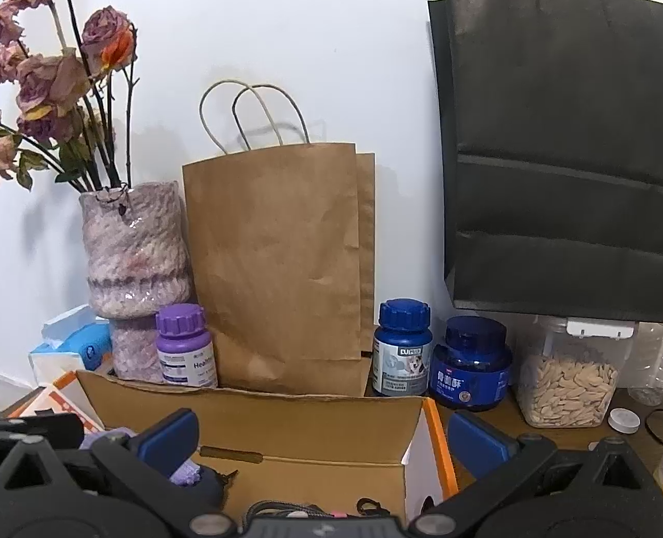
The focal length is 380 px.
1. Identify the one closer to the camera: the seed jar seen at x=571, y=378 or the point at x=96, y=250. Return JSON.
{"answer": "seed jar seen at x=571, y=378"}
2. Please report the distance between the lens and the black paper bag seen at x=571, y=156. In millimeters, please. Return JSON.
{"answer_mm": 265}
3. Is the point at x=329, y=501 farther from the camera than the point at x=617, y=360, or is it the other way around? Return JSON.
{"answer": "point at x=617, y=360"}
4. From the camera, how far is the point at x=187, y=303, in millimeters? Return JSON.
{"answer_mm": 392}
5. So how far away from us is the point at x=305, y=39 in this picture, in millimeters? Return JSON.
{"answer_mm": 393}
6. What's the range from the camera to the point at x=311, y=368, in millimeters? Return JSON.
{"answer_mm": 380}
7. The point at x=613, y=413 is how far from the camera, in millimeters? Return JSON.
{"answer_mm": 312}
